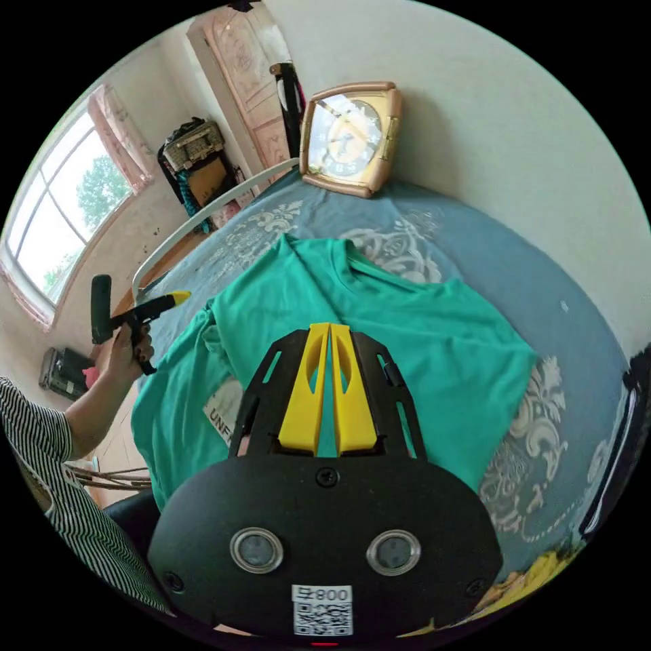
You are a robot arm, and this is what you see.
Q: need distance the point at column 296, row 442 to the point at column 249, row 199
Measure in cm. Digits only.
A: 219.4
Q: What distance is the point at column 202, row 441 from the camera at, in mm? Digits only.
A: 262
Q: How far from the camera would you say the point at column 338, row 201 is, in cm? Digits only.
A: 50.4
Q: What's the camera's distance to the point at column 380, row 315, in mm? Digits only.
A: 295
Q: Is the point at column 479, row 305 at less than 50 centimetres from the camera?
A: yep
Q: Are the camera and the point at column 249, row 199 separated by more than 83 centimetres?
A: yep
